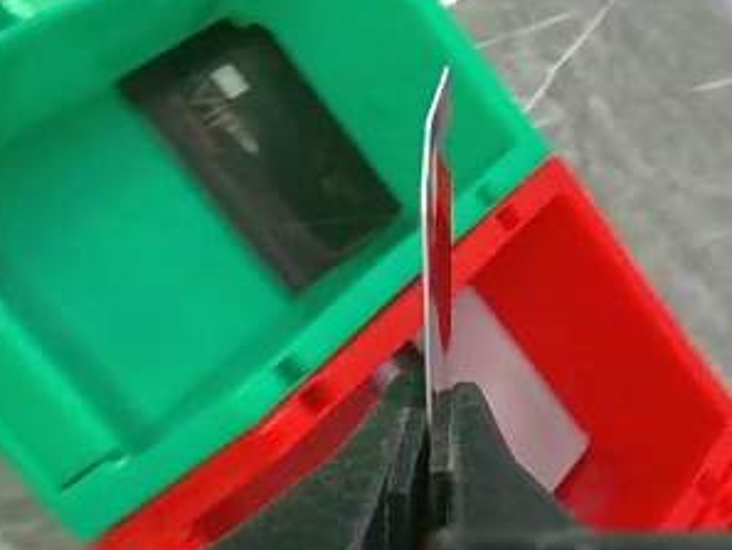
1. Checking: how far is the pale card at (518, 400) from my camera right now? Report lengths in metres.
Somewhere near 0.376 metres.
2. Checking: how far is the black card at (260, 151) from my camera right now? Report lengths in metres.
Somewhere near 0.346 metres.
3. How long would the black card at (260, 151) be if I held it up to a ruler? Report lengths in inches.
I'd put the black card at (260, 151) at 3.7 inches.
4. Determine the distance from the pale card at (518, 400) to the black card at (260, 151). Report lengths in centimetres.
About 13.5 centimetres, straight-line.
